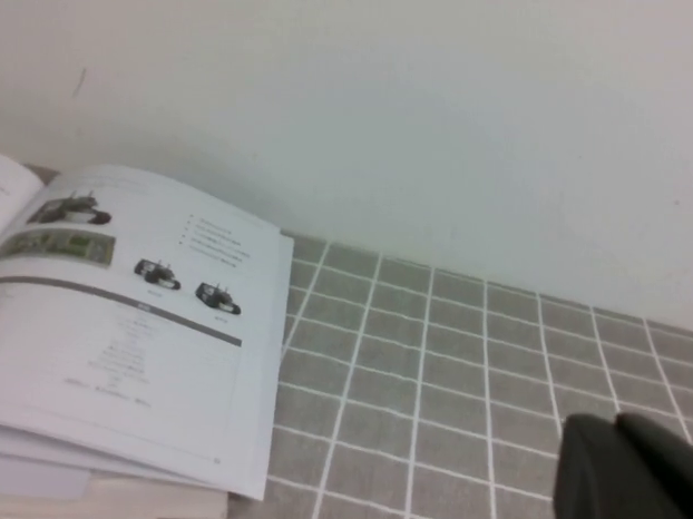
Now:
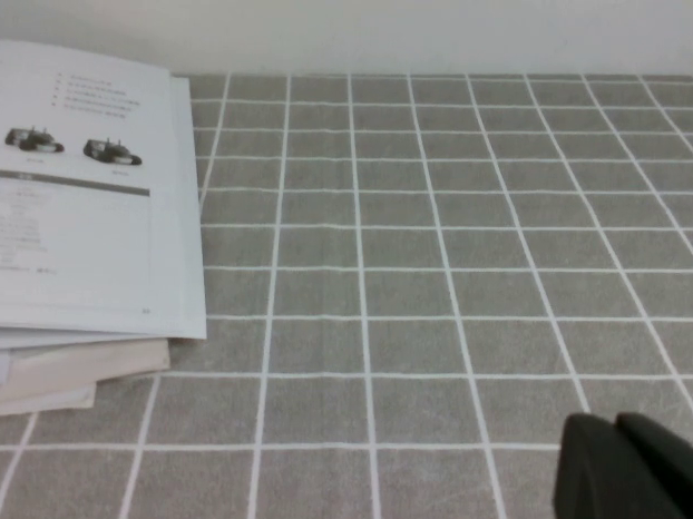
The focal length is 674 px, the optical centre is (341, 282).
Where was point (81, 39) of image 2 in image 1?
[212, 185]
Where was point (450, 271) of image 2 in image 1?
[494, 486]
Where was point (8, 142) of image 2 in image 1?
[136, 271]
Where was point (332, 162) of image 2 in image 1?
[403, 348]
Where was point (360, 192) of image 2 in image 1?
[423, 384]
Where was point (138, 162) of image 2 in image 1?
[238, 311]
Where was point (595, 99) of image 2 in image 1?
[654, 346]
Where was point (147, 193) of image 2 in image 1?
[239, 343]
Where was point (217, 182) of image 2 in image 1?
[298, 342]
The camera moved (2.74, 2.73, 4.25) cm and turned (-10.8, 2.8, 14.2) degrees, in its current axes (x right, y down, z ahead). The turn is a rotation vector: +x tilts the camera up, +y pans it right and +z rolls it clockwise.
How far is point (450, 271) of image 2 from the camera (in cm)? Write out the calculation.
Match in image 1: (494, 486)
Lens distortion: small
Without the rotation = (494, 486) rotated by (10.8, -2.8, -14.2) degrees = (484, 316)
Shift in y = 316 - 271 = 45 px
Pixels from centre = 316 - 282 = 34 px
Depth = (focal length * move down - pixels from centre * move ahead) / shift = (674 * 2.73 - 34 * 4.25) / 45 = (1840.02 - 144.5) / 45 = 1695.52 / 45 = 37.7 cm
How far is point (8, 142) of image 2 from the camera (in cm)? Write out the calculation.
Match in image 1: (136, 271)
Lens distortion: small
Without the rotation = (136, 271) rotated by (10.8, -2.8, -14.2) degrees = (84, 199)
Shift in x = 84 - 8 = 76 px
Pixels from centre = 84 - 341 = -257 px
Depth = (focal length * move right - pixels from centre * move ahead) / shift = (674 * 2.74 - (-257) * 4.25) / 76 = (1846.76 - (-1092.25)) / 76 = 2939.01 / 76 = 38.7 cm
